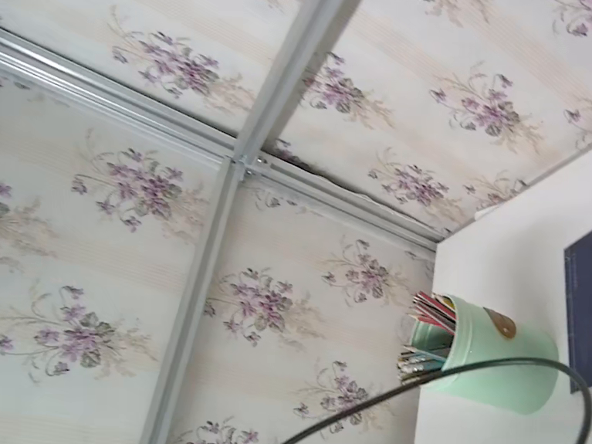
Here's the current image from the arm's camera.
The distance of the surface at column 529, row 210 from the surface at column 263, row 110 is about 40 cm.
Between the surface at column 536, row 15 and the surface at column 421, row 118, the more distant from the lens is the surface at column 421, row 118.
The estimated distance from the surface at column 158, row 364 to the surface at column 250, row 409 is 14 cm.
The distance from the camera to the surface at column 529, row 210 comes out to 72 cm.
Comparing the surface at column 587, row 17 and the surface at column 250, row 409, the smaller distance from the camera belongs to the surface at column 587, row 17.
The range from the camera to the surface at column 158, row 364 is 80 cm.
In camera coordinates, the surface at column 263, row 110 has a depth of 80 cm.
